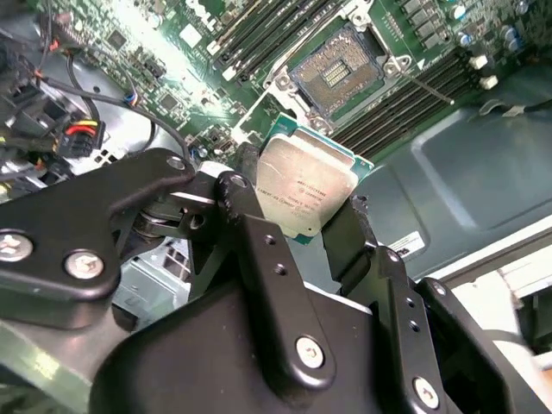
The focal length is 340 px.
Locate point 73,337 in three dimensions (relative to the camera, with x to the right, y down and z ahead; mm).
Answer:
(-35, 23, 59)

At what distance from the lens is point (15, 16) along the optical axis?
255 mm

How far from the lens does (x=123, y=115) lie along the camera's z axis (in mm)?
311

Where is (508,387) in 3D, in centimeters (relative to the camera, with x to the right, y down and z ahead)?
(5.7, 4.5, 8.3)

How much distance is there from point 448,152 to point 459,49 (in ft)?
0.26

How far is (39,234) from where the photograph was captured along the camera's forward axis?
6.2 cm

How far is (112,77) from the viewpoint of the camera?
27.8 cm

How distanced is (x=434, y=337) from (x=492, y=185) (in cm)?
15.9

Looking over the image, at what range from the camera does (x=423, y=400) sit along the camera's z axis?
0.214 feet

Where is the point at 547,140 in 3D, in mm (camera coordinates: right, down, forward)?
(174, -42, 215)

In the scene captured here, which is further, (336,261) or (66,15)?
(66,15)

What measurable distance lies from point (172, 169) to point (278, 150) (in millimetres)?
48

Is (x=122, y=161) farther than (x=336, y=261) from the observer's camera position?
No

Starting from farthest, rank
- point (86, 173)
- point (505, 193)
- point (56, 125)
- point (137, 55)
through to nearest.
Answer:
point (137, 55), point (56, 125), point (505, 193), point (86, 173)

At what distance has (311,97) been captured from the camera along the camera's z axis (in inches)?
11.07

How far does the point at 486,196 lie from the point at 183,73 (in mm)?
241

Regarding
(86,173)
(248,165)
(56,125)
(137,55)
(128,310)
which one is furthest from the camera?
(128,310)

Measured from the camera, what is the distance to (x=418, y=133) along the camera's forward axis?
11.87 inches

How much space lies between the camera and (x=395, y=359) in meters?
0.07

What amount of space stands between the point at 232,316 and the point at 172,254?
0.26m

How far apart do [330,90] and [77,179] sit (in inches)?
9.33

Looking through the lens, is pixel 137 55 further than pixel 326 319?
Yes

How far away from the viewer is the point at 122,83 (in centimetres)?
28.1
